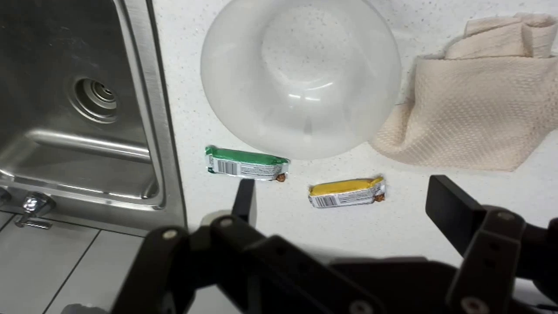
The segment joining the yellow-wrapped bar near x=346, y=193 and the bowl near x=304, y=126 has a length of 14 cm.
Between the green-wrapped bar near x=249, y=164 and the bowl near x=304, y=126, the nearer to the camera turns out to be the bowl.
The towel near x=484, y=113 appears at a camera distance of 40 cm.
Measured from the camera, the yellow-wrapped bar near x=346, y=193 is 50 cm away.
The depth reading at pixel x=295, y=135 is 42 cm.
